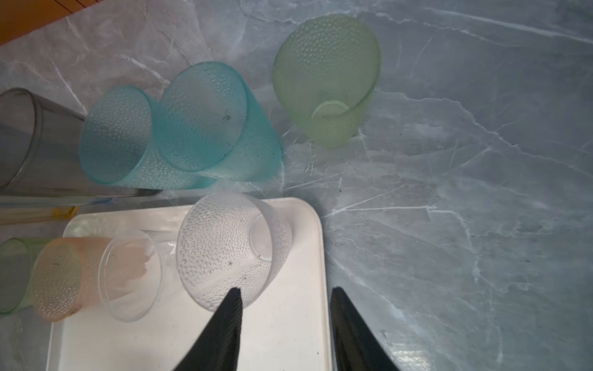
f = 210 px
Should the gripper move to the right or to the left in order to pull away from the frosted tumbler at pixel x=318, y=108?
Left.
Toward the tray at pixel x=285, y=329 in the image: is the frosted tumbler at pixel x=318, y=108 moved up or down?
Down.
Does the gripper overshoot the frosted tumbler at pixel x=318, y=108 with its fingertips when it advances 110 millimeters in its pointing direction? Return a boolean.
False
